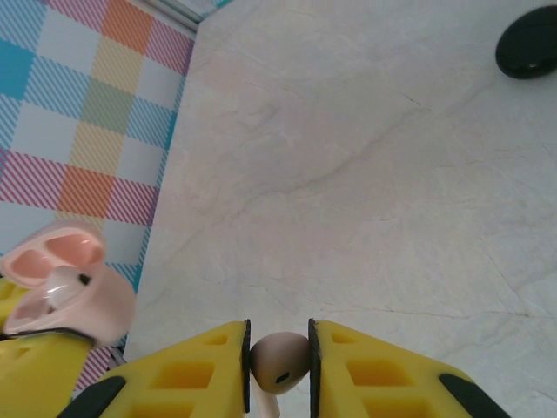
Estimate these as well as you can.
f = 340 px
Out of point (517, 313) and the pale pinkish earbud at (280, 359), which is closer in? -> The pale pinkish earbud at (280, 359).
How far is point (227, 56) from me, looking through this camera (inches)? A rough figure will do. -> 24 inches.
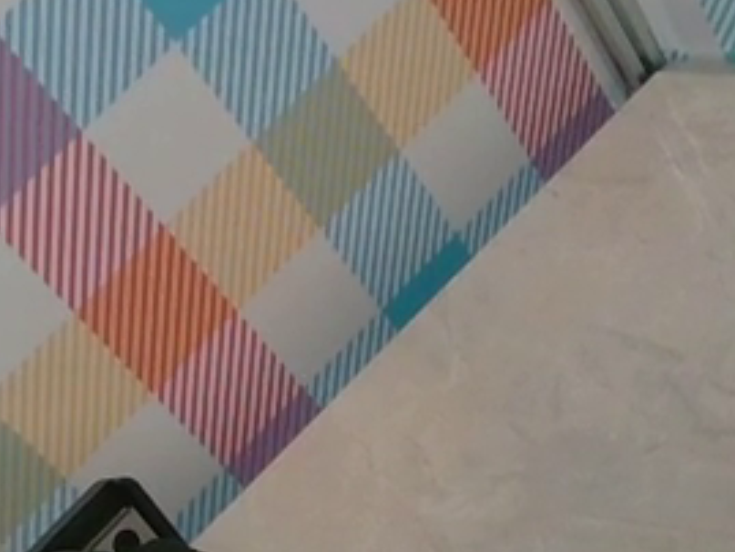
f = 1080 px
How far is point (140, 332) from me, looking through this camera (inches)? A rough figure will do. -> 30 inches.
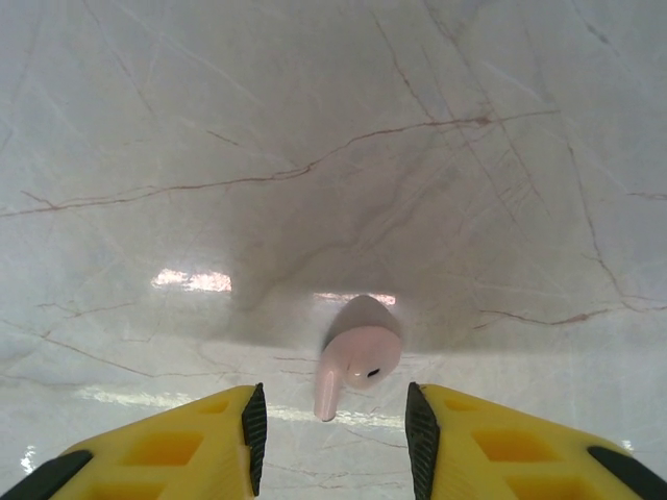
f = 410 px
How far is the loose earbud at (360, 349) from me, looking through this camera (inches)? A rough figure will do. -> 4 inches.
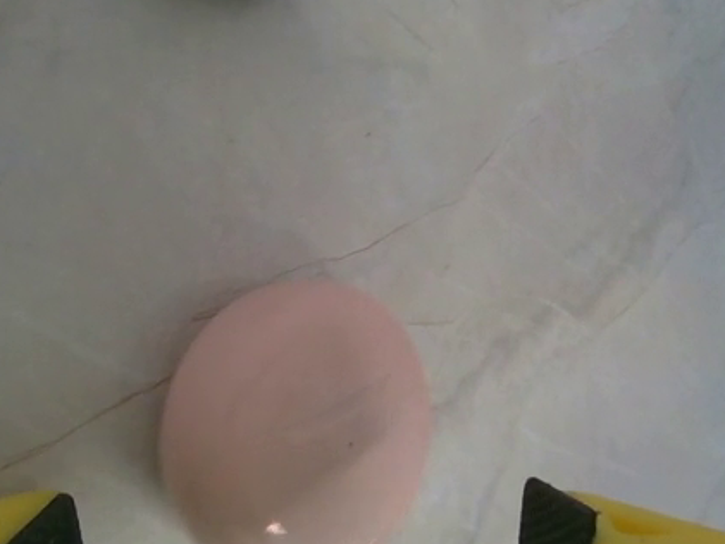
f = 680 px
How far is point (324, 69) from me, looking through this camera (inches)? A rough figure will do. -> 5 inches.
